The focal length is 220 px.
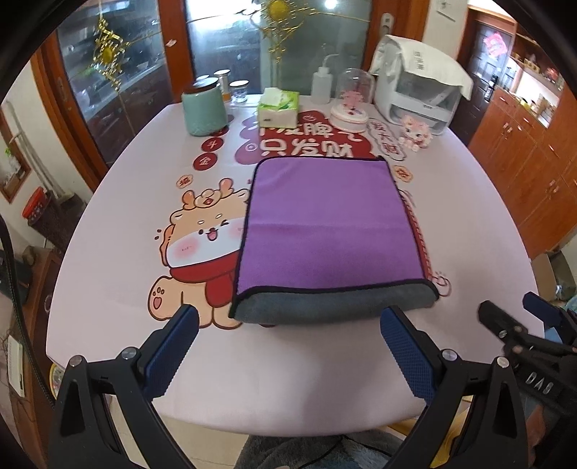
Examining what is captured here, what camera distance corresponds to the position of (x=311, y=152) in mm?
458

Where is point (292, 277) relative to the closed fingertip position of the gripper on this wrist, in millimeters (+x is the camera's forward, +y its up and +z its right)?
(170, -11, 8)

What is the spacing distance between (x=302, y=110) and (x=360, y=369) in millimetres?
652

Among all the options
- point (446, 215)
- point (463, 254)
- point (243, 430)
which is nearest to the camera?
point (243, 430)

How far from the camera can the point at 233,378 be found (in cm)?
23.2

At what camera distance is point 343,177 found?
0.411 metres

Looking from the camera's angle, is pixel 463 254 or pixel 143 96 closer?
pixel 463 254

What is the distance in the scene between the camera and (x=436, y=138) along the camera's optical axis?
1.857 feet

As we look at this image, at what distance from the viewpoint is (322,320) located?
0.860ft

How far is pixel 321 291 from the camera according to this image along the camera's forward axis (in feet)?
0.943

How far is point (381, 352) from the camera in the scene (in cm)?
25.2

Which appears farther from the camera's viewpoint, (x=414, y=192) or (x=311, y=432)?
(x=414, y=192)

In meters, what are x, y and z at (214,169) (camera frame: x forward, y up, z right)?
(0.422, 0.155, -0.148)

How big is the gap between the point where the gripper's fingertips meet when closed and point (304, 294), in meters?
0.155

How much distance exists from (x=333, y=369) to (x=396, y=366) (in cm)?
9.1

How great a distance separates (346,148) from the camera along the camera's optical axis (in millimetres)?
474

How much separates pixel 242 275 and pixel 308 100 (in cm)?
62.9

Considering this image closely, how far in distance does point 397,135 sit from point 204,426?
2.540ft

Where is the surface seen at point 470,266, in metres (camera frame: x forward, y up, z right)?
(0.319, -0.043, 0.355)

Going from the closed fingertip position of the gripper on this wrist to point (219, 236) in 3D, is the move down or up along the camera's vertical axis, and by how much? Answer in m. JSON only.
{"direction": "up", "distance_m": 0.048}

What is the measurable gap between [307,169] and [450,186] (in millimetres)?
371

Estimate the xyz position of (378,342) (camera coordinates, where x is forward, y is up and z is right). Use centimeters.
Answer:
(25.9, -13.1, 12.2)

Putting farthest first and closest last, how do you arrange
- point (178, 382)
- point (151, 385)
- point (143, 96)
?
point (143, 96)
point (178, 382)
point (151, 385)

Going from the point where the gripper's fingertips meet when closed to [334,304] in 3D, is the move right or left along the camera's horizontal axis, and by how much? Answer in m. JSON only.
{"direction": "right", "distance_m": 0.060}

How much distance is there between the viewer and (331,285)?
0.296 m

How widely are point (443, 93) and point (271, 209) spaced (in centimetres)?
65.1
